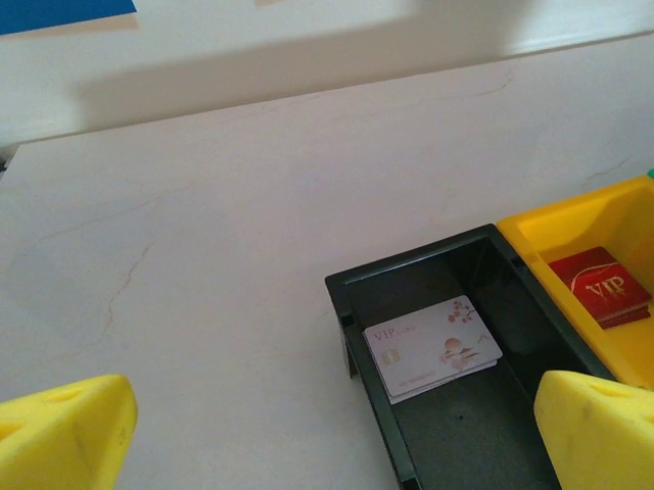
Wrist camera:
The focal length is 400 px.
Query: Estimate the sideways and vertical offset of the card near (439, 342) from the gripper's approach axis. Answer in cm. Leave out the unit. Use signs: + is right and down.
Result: [+7.9, +11.8]
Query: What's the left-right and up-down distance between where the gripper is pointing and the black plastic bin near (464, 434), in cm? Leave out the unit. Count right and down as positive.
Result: [+8.6, +15.1]
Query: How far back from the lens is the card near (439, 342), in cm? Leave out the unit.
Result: 29.1
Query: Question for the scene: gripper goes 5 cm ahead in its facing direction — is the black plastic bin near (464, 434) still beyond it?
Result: yes
